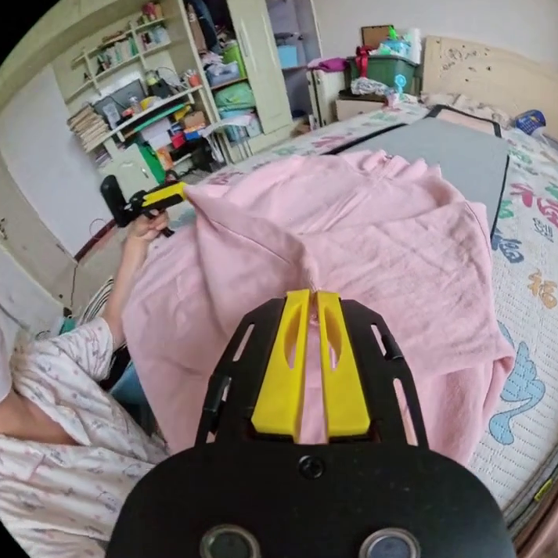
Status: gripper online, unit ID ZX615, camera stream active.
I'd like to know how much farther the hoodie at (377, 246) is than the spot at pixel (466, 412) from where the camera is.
7 in
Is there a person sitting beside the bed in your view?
Yes, a person is sitting beside the bed on the left.
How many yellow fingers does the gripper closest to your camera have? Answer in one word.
Two
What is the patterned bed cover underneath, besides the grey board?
The patterned bed cover is under a pink garment.
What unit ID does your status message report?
ZX615
